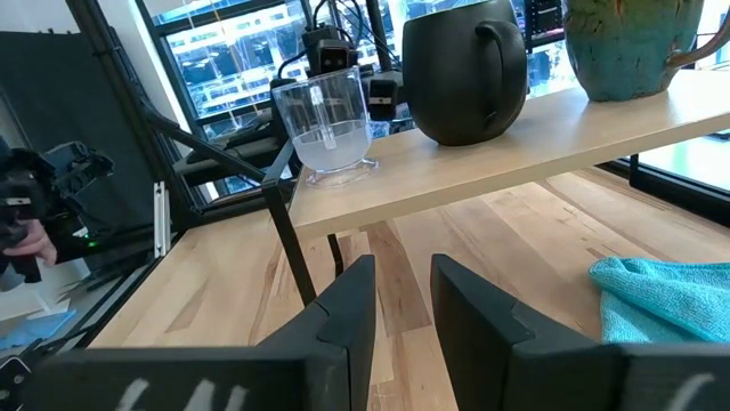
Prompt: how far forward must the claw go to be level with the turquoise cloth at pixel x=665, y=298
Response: 13.4 cm along the approach axis.

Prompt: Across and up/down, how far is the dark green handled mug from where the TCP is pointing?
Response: Go 19.5 cm right and 8.0 cm up.

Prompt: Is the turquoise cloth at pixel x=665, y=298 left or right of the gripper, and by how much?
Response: Maybe 20.6 cm right.

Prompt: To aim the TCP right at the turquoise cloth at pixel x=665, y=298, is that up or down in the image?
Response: Down, as the camera sees it.

